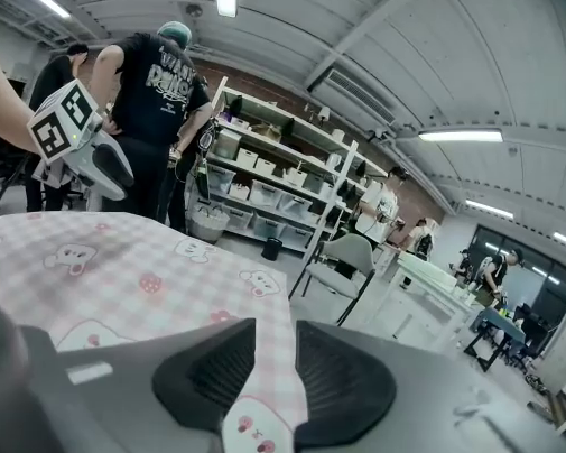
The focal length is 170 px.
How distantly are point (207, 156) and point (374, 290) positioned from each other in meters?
3.251

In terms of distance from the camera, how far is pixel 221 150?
6.255 ft

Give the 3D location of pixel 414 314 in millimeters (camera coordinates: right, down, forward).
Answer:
(914, 589, 910)

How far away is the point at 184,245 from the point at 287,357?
0.306 metres

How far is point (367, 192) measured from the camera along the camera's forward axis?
73.80 inches

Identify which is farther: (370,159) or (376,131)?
(370,159)

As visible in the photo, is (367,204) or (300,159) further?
(300,159)

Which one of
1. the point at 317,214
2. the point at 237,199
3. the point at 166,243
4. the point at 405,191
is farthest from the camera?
the point at 405,191

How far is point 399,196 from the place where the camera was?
3.544m

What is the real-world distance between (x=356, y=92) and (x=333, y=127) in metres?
0.781

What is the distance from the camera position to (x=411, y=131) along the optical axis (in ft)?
7.930

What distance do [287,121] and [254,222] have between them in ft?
4.781

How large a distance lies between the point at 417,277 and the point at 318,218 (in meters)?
1.739

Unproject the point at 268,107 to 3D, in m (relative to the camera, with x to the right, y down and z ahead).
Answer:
(-0.173, -1.498, 1.895)

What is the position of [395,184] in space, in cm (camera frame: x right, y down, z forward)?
(133.2, -51.7, 180.2)

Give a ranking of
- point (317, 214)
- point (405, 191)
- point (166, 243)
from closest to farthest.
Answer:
point (166, 243) → point (317, 214) → point (405, 191)

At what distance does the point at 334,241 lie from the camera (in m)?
1.497

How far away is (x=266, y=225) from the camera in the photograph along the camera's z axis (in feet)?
7.618

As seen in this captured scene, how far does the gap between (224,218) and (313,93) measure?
2.422 metres

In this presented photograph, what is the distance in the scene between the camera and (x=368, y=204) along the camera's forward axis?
1808 millimetres

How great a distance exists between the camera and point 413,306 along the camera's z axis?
3.136 ft

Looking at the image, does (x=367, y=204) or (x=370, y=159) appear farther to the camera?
(x=370, y=159)

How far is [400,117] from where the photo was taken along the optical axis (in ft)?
7.400
